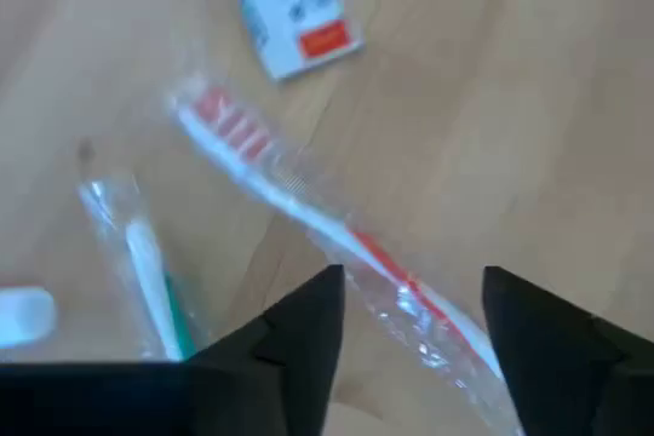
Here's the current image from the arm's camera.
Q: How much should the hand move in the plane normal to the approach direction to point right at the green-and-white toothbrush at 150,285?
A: Left by 3.3 inches, down by 0.3 inches.
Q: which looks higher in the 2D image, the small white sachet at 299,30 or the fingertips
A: The small white sachet at 299,30.
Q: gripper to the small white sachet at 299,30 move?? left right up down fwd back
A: Left by 1.6 inches, up by 2.7 inches, forward by 2.3 inches.
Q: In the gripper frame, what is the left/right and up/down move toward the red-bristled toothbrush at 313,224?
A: Left by 1.4 inches, up by 0.1 inches.
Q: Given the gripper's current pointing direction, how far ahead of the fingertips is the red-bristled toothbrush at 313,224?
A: 1.4 inches.
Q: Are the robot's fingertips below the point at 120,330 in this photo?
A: No.
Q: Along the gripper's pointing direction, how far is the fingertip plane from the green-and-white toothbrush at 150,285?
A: 0.4 inches.
